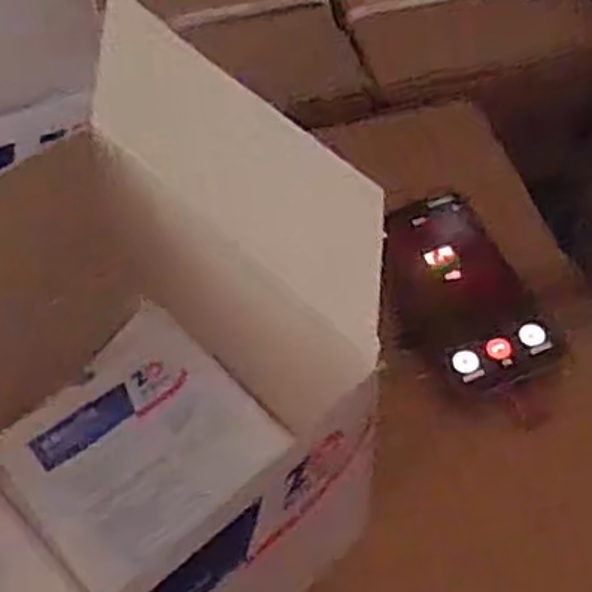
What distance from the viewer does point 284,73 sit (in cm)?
70.6

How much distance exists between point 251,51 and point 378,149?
151 millimetres

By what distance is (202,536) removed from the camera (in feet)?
1.077

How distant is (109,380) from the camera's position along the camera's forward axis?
1.739 feet

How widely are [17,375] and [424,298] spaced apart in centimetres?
25.1

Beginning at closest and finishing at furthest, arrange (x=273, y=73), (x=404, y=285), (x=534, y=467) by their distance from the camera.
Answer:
1. (x=534, y=467)
2. (x=404, y=285)
3. (x=273, y=73)

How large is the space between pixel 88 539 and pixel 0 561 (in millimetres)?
43

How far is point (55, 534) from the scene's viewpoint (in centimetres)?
46.5

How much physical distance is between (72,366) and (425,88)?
34.5cm

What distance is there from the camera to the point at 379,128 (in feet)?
2.176

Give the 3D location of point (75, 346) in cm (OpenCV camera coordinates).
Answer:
(-13.0, 3.0, 53.7)

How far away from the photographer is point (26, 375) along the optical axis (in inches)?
20.63

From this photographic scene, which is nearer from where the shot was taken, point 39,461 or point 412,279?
point 39,461

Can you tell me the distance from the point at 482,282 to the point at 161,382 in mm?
216

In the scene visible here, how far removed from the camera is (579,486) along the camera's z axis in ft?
1.676

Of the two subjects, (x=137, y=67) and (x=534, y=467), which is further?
(x=534, y=467)

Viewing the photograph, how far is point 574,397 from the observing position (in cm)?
52.8

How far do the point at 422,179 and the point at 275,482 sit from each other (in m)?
0.350

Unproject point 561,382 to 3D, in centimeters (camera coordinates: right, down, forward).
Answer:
(16.1, 5.3, 53.3)

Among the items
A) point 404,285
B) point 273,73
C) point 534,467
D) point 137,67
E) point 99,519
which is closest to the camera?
point 137,67

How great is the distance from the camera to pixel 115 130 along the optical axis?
42.5 centimetres

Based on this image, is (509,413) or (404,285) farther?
(404,285)

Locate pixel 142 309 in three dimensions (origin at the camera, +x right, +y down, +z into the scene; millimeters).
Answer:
(-93, 9, 550)
